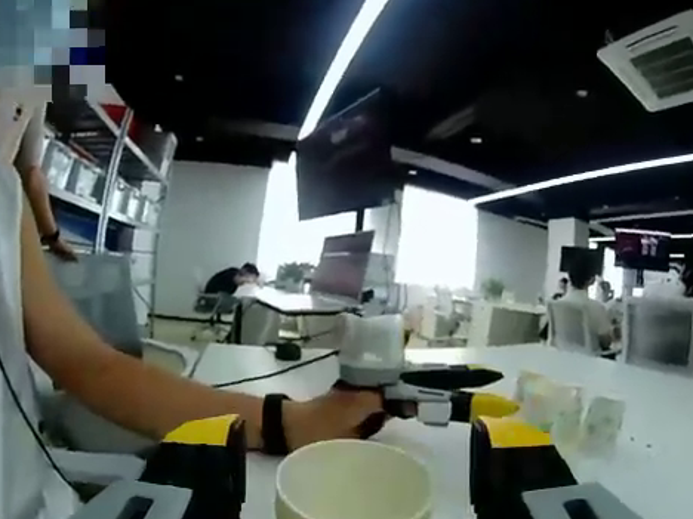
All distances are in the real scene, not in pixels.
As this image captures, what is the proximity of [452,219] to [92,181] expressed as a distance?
18.364ft

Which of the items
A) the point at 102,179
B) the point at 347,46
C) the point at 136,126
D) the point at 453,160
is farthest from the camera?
the point at 453,160

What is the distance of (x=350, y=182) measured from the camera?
99.0cm

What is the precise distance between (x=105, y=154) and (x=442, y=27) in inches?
115.09

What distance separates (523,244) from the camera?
5.997 m

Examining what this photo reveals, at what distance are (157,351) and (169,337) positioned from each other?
2.922 meters

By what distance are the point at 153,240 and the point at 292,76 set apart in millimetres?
2656

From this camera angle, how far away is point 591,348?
1455mm

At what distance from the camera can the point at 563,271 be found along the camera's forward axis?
330.7 cm

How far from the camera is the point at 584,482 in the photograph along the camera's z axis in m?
0.203

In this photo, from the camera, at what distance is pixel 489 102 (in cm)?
283.0

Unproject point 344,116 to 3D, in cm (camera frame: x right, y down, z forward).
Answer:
(-0.9, -48.8, 98.9)

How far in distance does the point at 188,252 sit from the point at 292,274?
2299 mm

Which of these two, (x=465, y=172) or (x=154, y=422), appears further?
(x=465, y=172)

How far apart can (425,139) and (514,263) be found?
352.3cm

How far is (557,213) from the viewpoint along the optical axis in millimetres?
5514

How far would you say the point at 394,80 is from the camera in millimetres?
2824

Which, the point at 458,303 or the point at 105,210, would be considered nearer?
the point at 105,210

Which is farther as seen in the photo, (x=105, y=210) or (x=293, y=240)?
(x=293, y=240)

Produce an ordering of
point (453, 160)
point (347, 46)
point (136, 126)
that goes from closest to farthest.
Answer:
1. point (347, 46)
2. point (136, 126)
3. point (453, 160)

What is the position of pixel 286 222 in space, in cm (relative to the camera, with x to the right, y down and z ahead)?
(-95.2, -59.6, 492.9)

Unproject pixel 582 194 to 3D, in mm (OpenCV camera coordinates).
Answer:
(4152, -1230, 4323)

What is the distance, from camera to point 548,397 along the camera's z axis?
0.295 m
